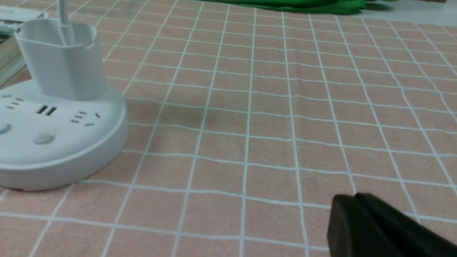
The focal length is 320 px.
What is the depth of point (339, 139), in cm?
32.9
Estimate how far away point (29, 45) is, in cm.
26.9
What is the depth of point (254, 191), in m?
0.272
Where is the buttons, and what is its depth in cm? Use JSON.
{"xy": [44, 137], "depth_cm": 25.7}
